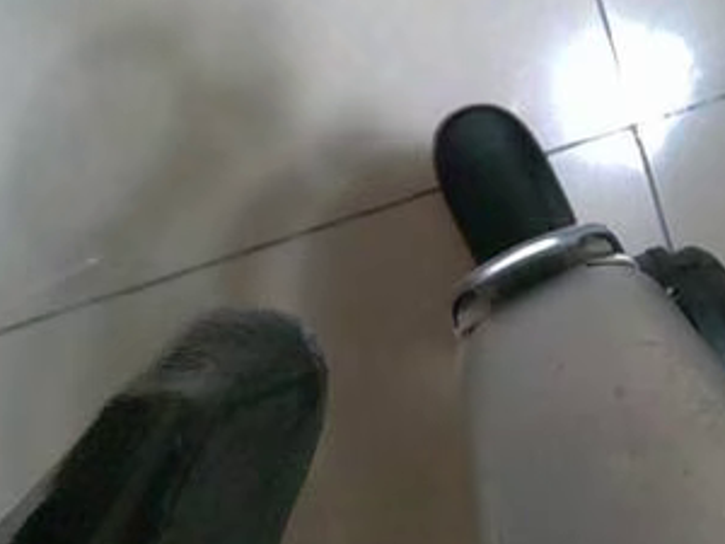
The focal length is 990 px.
Q: From this vantage point, how far off is the spot at pixel (491, 293)? No need to be exact. Say it as you would aloud.
A: two hundred seventy-eight millimetres
Q: Report the depth value at the spot at pixel (453, 83). No need to be exact. Say it as you would aloud.
A: six hundred millimetres
Q: Camera distance of the spot at pixel (513, 298)? No need to be exact. Say it as you would aloud.
A: two hundred seventy-three millimetres
